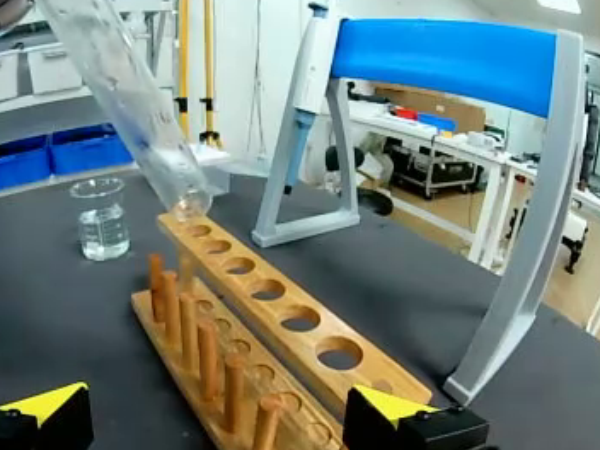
how far away is point [31, 125] from the camera in this shot
(A) 10.2 ft (B) 2.9 ft (C) 5.5 ft
-> C
What's the depth to point [461, 150]?
(A) 3.5 ft (B) 5.5 ft
-> B
Point [271, 126] closer than 4.2 ft to the lens?
(A) No (B) Yes
-> A
Taking depth into account, what's the distance between point [23, 341] and point [271, 126]?
(A) 67.6 ft (B) 8.8 ft (C) 17.4 ft (D) 34.3 ft
-> B
Measure point [31, 125] to point [461, 150], straight line.
(A) 21.1 ft (B) 7.9 ft (C) 34.5 ft (D) 12.9 ft
-> B
Is the distance from the camera to point [23, 341] greater than the distance to point [34, 130]?
(A) No (B) Yes
-> A
Please tell me whether point [464, 365] or point [253, 91] is farther from the camera.
(A) point [253, 91] (B) point [464, 365]
-> A
how far is point [253, 91] from point [34, 130] in real life
(A) 9.0 ft (B) 5.1 ft (C) 15.8 ft (D) 2.9 ft
-> B
